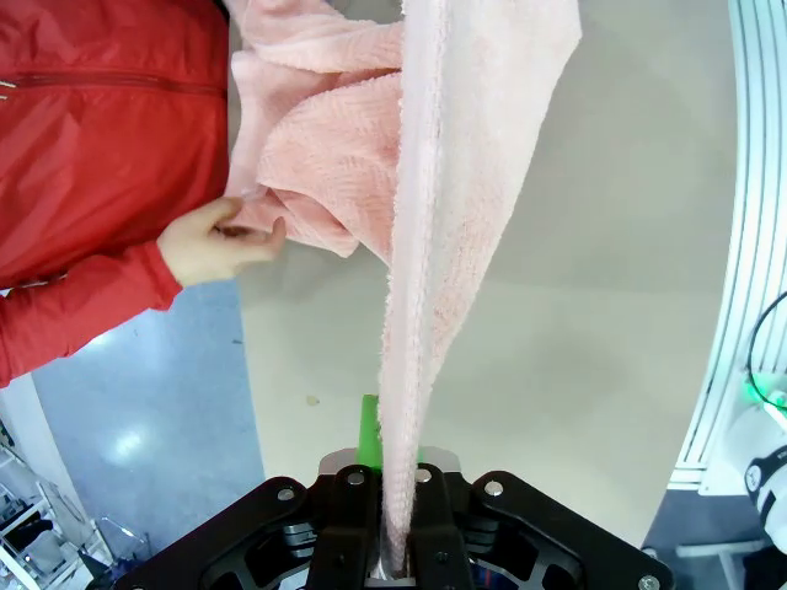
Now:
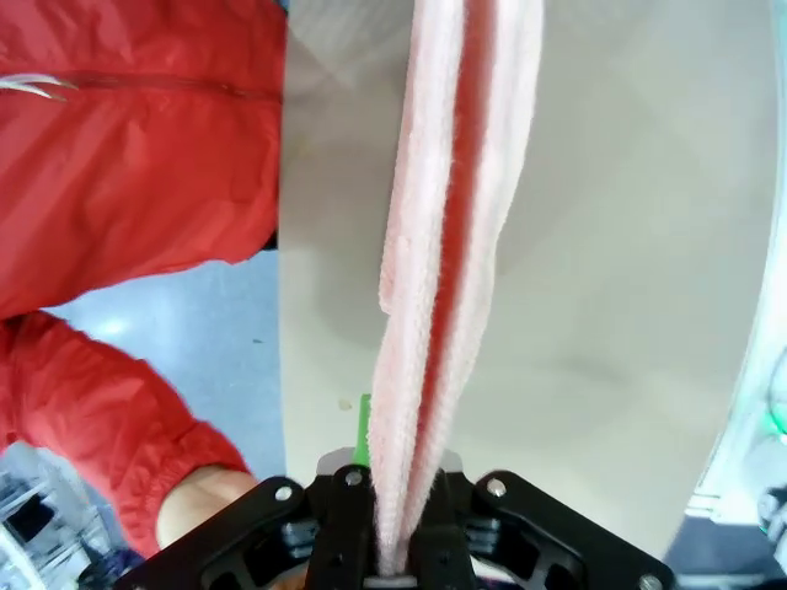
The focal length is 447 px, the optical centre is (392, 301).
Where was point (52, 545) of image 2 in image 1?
[56, 562]
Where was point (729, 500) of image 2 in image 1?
[715, 473]
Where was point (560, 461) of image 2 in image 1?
[532, 445]
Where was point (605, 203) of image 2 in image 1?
[557, 180]
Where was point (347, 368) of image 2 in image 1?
[311, 365]
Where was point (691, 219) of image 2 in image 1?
[649, 191]
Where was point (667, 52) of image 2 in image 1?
[613, 21]
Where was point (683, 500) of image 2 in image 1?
[663, 479]
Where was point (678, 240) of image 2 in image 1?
[636, 213]
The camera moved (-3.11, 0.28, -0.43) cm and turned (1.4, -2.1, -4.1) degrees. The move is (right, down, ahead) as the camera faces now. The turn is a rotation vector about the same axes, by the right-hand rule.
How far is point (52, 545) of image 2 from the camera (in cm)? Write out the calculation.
Same point in image 1: (56, 562)
Lens distortion: too large to triangulate
Depth ≈ 289.8 cm
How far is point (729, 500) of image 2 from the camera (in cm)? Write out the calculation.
Same point in image 1: (715, 473)
Lens distortion: too large to triangulate
Depth ≈ 56.6 cm
